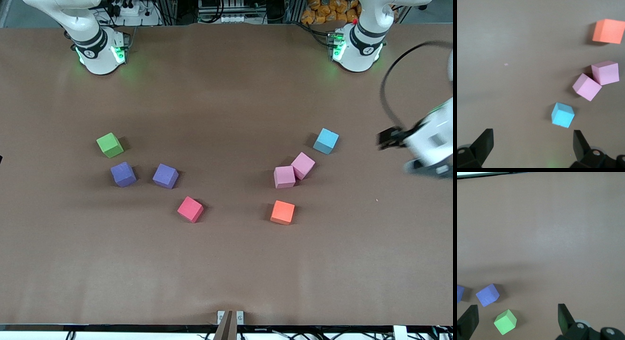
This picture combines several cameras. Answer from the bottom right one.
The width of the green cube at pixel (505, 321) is 79 mm.
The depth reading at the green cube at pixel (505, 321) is 513 mm.
